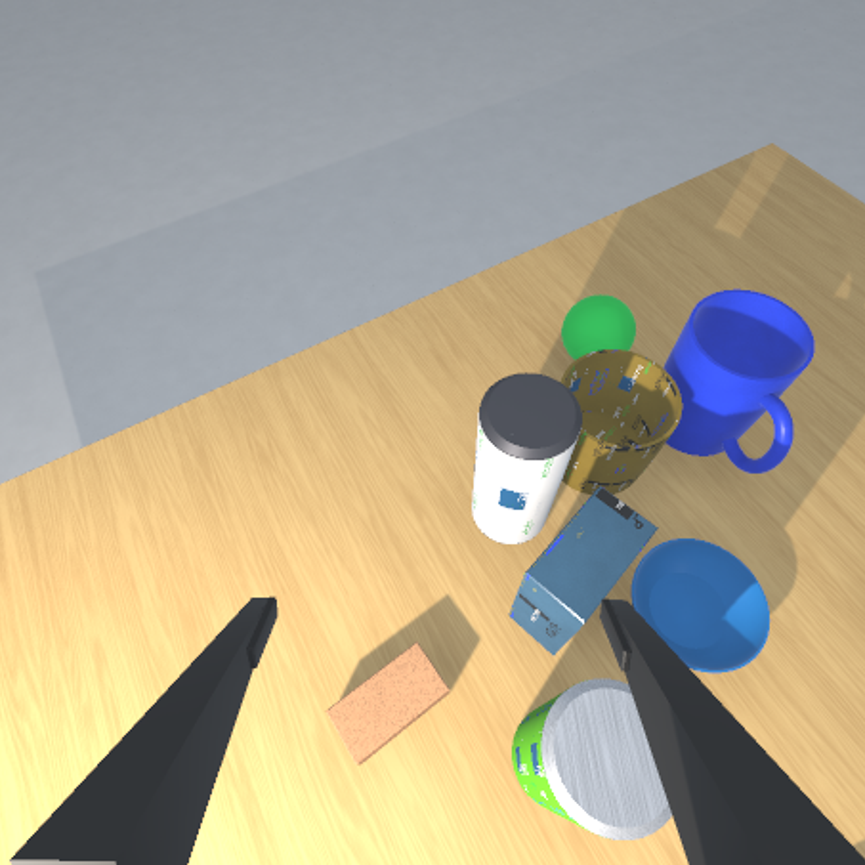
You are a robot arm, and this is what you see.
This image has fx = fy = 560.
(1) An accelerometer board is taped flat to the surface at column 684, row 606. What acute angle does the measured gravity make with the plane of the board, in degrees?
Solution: 90 deg
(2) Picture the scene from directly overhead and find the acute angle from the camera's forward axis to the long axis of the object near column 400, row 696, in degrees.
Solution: 57 deg
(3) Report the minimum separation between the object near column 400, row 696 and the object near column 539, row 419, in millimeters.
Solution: 85 mm
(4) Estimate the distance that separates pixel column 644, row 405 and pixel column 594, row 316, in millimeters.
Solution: 77 mm
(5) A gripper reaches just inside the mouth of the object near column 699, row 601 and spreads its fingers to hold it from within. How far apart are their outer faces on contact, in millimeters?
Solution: 78 mm
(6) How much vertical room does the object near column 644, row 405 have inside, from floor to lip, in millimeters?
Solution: 70 mm
